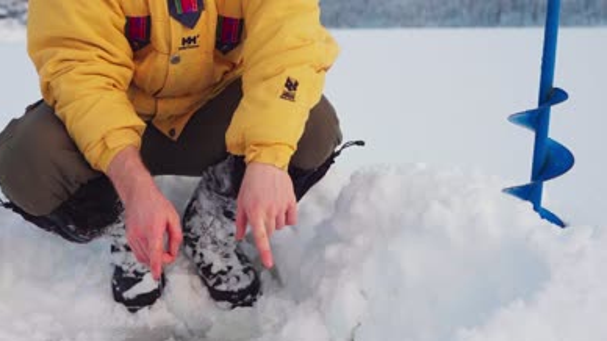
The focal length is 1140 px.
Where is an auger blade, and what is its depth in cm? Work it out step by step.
Location: (535, 113)
Edges: (515, 124), (567, 93)
Size in pixels = sqrt((567 - 515)**2 + (124 - 93)**2) = 61 px
True size ~ 13.1 cm
Depth = focal length * true size / size in pixels = 1140 * 13.1 / 61 = 244.8 cm
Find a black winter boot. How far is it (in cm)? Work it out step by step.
Location: (219, 238)
Edges: (208, 169), (232, 307)
Size in pixels = sqrt((232 - 208)**2 + (307 - 169)**2) = 140 px
True size ~ 26.5 cm
Depth = focal length * true size / size in pixels = 1140 * 26.5 / 140 = 215.8 cm
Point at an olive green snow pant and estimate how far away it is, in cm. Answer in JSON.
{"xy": [201, 144], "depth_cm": 217.7}
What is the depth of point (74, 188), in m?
2.036
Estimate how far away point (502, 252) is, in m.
1.846
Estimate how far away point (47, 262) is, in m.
2.251
